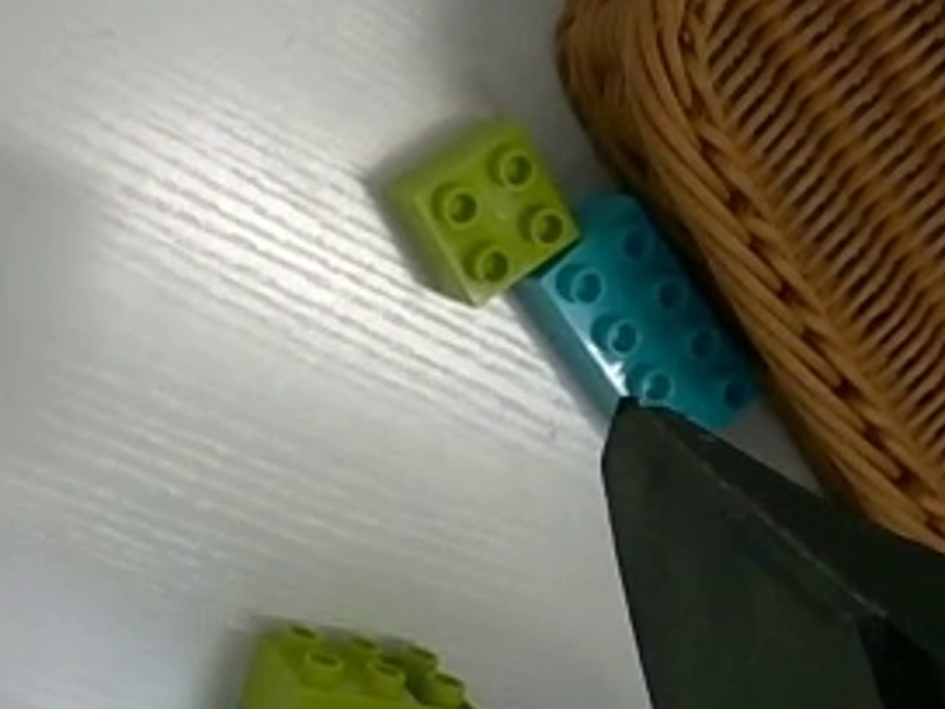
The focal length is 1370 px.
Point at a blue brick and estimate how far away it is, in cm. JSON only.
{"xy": [616, 304], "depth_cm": 32.5}
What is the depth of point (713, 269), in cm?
28.7
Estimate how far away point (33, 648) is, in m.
0.31
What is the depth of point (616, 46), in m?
0.29
